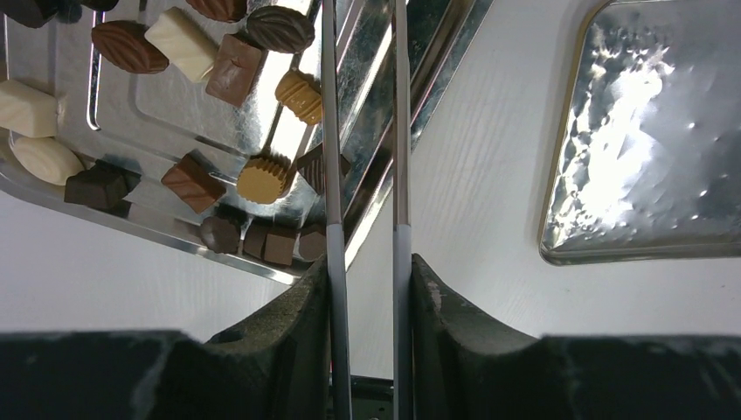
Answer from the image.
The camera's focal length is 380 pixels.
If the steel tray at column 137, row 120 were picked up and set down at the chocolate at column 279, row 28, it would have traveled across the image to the right.
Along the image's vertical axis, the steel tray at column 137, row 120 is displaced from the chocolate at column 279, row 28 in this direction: down.
